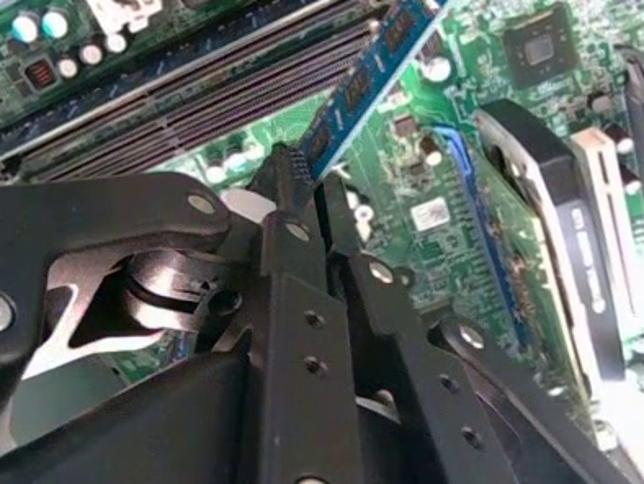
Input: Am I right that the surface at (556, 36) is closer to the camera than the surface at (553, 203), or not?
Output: Nope
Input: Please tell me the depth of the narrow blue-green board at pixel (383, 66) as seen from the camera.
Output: Estimated at 148 mm.
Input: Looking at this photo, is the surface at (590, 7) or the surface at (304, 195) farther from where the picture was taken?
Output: My answer is the surface at (590, 7).
